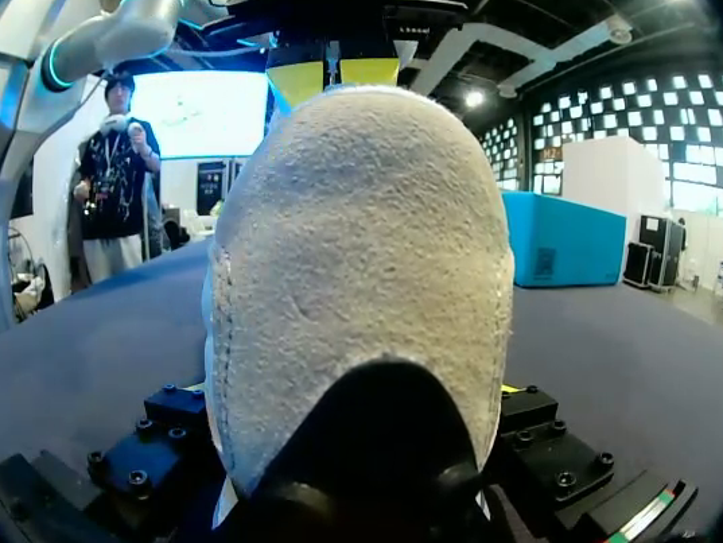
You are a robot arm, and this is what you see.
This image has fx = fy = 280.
Which one is closer to the lens, pixel (519, 62) or pixel (255, 93), in this image?
Answer: pixel (255, 93)
From the camera, how far is pixel (282, 363) (meters)? Leave out the unit.
Answer: 0.05
For pixel (183, 406) and pixel (523, 352), whose distance to the camera is larger?
Answer: pixel (523, 352)
Pixel (450, 77) is how far from the camera (meters)? Leave out the unit.
Answer: 5.23
Depth of pixel (189, 221) from the viewer (meters)? Leave out the unit.
Answer: 3.74
I'm wondering how far pixel (183, 406) is from pixel (450, 77). I need it in meters. Leave out the unit.
Answer: 7.21
